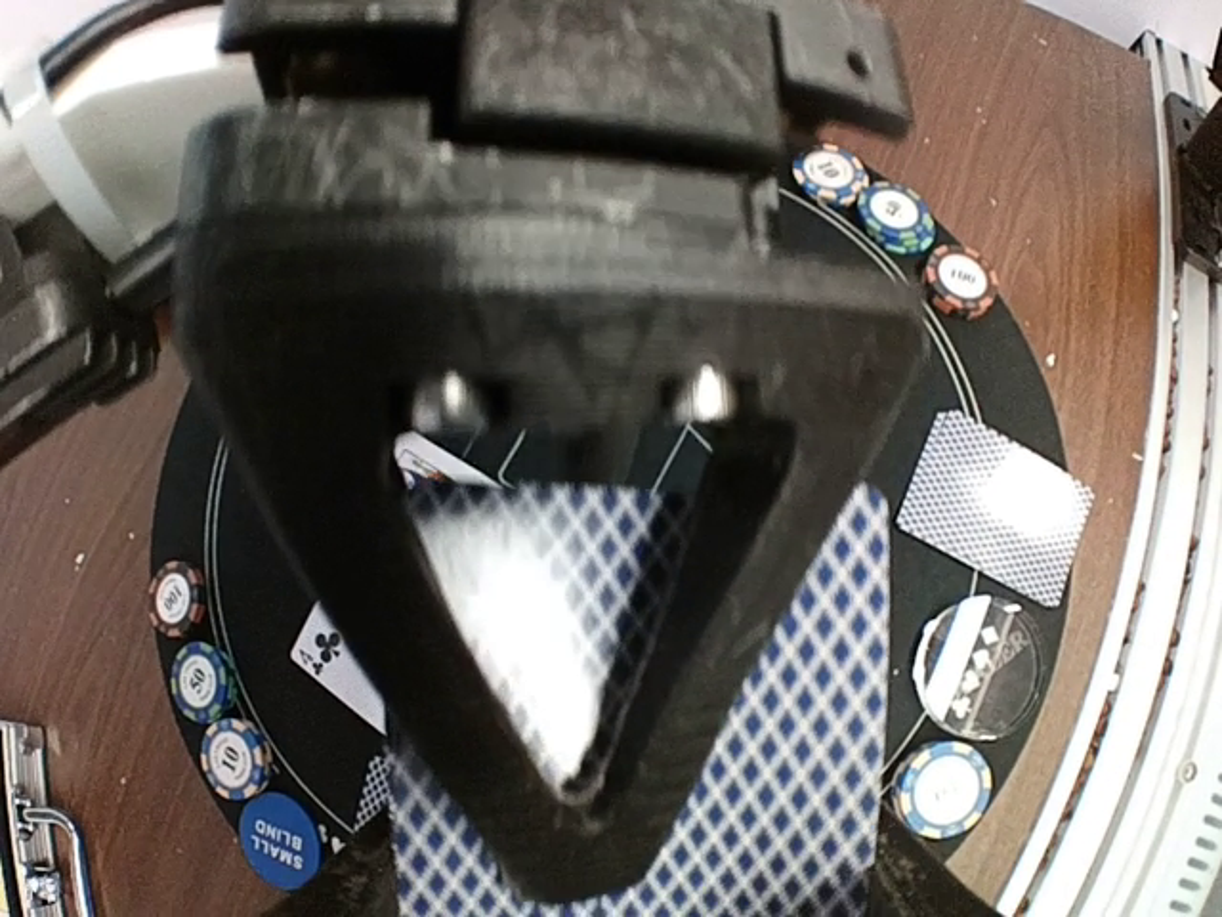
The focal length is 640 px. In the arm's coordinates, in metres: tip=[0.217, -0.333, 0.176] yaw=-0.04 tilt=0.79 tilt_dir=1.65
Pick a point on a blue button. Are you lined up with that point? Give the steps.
Blue button: pixel (281, 849)
Going straight down, the gripper lands at: (634, 810)
Offset right in the image: about -0.185 m
Offset up in the image: about -0.064 m
Image right, in the arm's axes = (cos(yaw), sin(yaw)) = (cos(-0.04), sin(-0.04)) = (0.999, -0.040)
Image up, in the arm's axes = (-sin(yaw), cos(yaw)) = (0.040, 0.999)
Move = offset right * image right + offset up * image up = -0.185 * (0.999, -0.040) + (-0.064) * (0.040, 0.999) = (-0.187, -0.057) m
Goal = tip + move = (0.217, -0.333) + (-0.187, -0.057) = (0.030, -0.390) m
Distance to move = sqrt((-0.187)^2 + (-0.057)^2) = 0.195 m
Lined up (within 0.02 m)? 0.195 >= 0.02, so no
